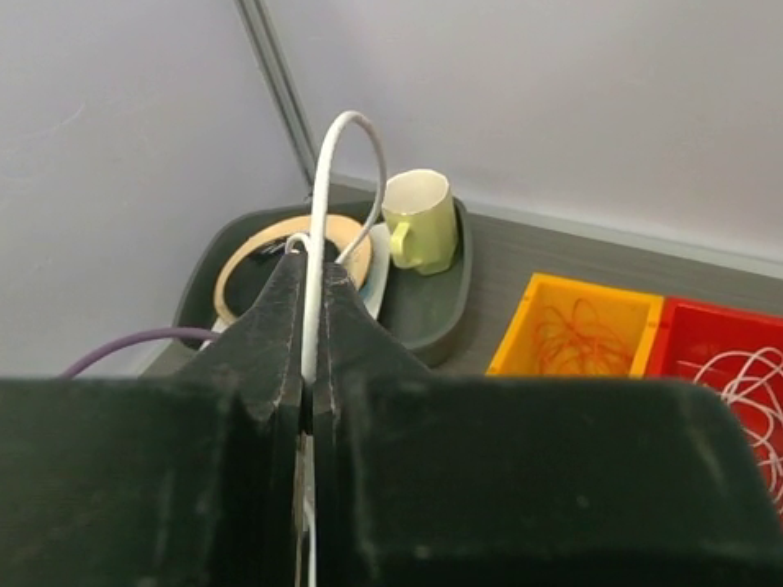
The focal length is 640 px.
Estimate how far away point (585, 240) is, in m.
0.760
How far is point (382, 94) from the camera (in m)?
0.876
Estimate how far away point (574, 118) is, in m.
0.714
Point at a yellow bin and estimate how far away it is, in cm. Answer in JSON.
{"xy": [574, 327], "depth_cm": 63.4}
